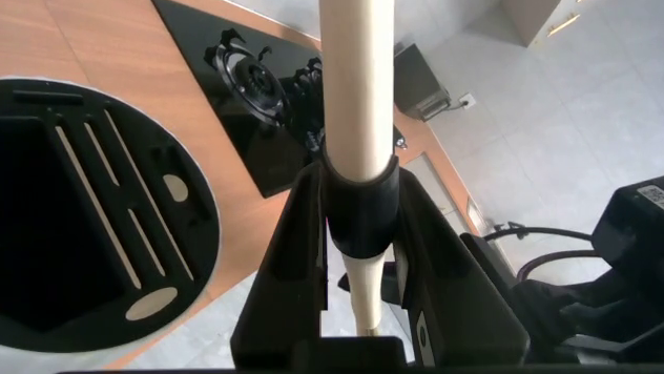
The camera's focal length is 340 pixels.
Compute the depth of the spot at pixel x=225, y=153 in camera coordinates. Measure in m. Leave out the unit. 0.473
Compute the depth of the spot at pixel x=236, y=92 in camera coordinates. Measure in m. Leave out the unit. 0.543
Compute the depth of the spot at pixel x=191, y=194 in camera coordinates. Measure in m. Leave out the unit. 0.213
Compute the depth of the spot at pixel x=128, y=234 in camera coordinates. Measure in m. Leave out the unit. 0.169
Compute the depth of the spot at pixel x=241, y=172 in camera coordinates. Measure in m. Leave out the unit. 0.483
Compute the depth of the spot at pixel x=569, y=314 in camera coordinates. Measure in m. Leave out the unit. 0.150
